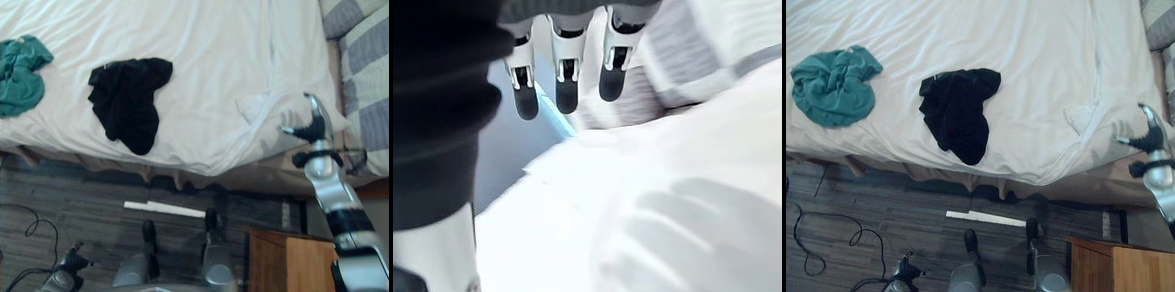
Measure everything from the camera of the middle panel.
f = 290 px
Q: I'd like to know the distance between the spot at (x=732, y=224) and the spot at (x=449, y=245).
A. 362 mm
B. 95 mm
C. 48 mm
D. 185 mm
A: D
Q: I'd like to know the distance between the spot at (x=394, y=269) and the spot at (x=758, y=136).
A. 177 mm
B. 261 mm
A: B
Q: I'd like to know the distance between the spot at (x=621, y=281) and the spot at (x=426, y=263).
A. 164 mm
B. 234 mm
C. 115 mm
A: A
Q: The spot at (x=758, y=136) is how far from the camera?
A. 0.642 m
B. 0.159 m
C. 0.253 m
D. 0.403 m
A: C
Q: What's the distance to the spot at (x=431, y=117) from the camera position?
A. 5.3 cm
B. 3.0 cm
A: A
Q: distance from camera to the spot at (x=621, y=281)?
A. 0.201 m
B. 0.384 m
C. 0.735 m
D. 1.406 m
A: A
